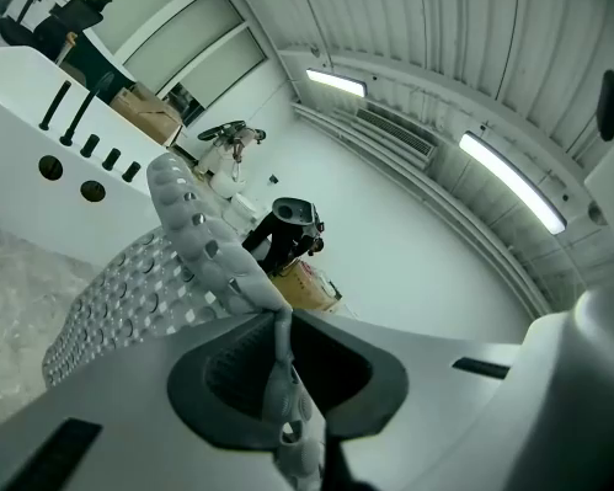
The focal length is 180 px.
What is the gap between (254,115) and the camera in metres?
3.190

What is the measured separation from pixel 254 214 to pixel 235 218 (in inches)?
11.99

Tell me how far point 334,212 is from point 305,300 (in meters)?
1.593

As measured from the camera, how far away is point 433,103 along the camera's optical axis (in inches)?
59.25

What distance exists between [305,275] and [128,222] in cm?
165.4

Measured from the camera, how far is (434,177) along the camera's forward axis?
7.978 ft

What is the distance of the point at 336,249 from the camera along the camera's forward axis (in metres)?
2.833

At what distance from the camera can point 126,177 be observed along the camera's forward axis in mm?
506

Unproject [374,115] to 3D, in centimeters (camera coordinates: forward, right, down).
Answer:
(220.6, 100.9, -179.9)

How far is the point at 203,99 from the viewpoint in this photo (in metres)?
2.427

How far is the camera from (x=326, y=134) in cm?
333.9

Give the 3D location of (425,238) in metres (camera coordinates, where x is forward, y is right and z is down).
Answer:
(2.469, 1.678, -0.073)

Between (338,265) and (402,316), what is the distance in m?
1.130

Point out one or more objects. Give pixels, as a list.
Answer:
- mat (154, 273)

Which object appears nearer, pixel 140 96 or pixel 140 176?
pixel 140 176

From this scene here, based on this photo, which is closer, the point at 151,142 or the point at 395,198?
the point at 151,142

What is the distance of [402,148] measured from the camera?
2.213 meters

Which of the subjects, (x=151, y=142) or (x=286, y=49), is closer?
(x=151, y=142)
